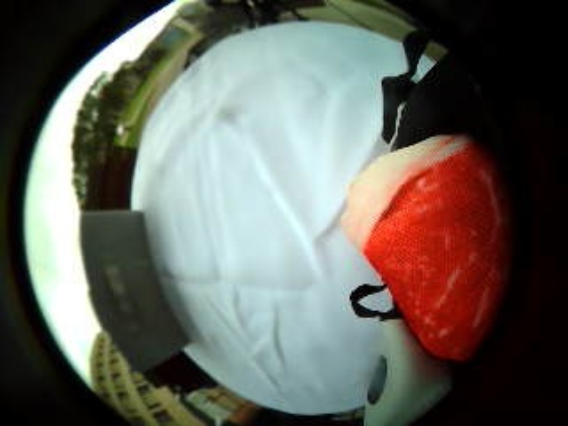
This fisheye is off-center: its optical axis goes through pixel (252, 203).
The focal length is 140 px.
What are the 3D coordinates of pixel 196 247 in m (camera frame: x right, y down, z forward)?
(-0.055, 0.043, 0.126)

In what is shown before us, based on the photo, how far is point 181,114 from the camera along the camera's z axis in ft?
0.441

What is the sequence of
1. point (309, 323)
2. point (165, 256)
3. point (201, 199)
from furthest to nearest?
point (165, 256) > point (201, 199) > point (309, 323)

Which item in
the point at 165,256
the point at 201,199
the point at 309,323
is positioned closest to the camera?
the point at 309,323

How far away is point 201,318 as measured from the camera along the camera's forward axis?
13.4 cm

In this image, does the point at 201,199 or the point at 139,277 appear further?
the point at 139,277

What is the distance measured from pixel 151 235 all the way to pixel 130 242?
60mm

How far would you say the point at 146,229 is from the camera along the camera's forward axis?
0.212 metres

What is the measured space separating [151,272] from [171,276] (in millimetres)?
91

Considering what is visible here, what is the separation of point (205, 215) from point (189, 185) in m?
0.037

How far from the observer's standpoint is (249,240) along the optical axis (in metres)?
0.093

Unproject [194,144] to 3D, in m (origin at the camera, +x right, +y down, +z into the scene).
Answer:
(-0.057, -0.058, 0.122)

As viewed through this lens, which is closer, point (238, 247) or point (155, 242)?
point (238, 247)

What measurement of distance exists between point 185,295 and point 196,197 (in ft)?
0.440

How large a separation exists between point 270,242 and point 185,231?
9.5 centimetres

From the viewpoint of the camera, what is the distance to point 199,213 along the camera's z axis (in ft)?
0.393

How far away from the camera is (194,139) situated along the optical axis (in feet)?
0.401

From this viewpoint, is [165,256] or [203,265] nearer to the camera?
[203,265]

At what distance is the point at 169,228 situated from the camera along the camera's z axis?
15.4cm

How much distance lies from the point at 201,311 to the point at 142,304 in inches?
5.84

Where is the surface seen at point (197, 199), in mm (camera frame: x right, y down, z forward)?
(-49, -4, 120)

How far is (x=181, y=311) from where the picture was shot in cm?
16.2

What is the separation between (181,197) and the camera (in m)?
0.135
